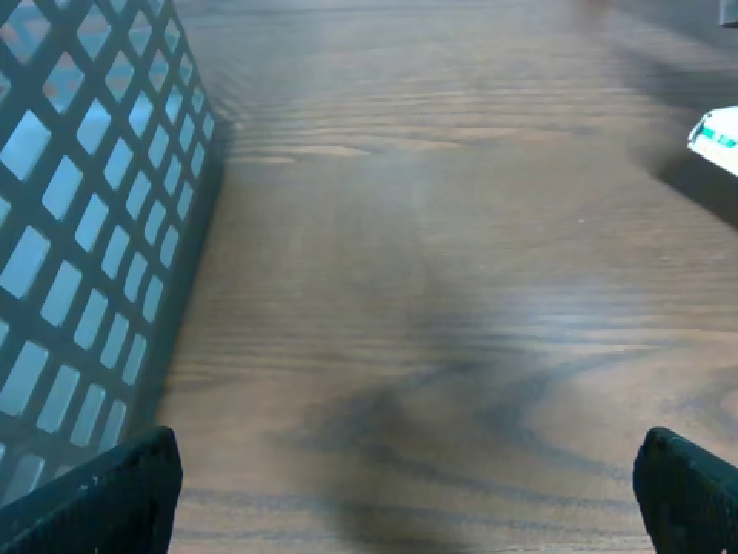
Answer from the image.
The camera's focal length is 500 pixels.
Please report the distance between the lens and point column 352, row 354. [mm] 309
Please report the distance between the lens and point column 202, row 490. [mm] 280
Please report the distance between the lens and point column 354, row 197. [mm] 376
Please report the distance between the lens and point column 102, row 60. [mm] 235
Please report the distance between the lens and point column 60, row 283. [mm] 212
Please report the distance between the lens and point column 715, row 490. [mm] 68
